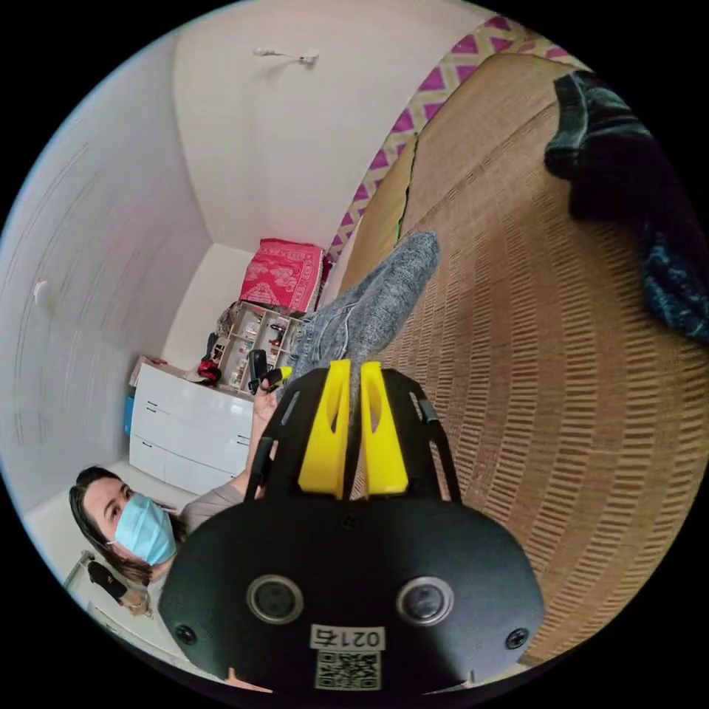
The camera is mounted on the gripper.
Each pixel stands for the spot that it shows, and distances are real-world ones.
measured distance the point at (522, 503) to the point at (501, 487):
0.037 m.
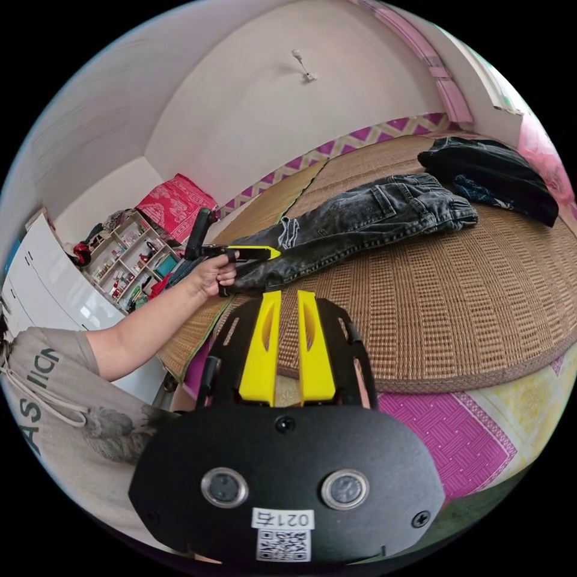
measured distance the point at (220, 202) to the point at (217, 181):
0.400 m.
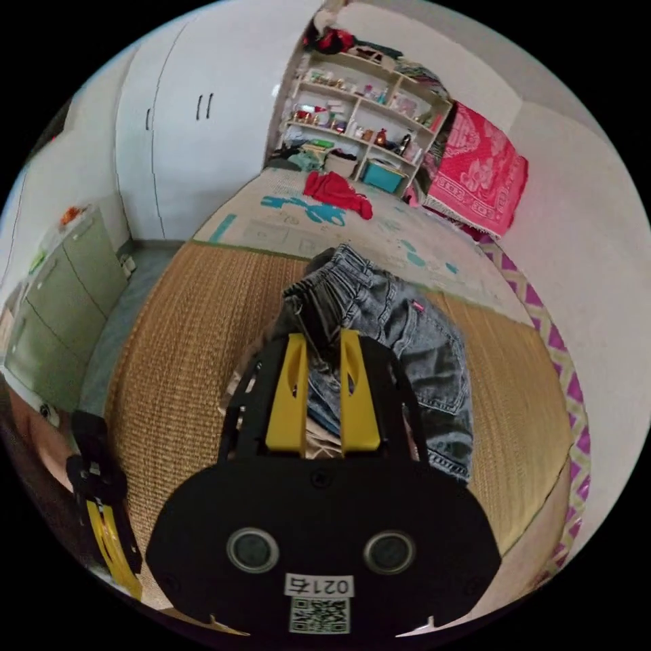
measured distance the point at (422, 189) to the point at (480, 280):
1.021 m.
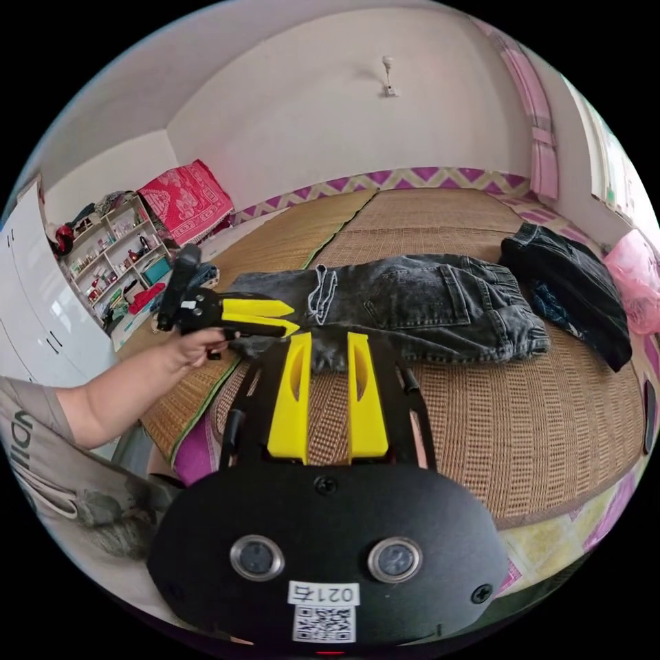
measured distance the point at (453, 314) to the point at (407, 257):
0.233 m.
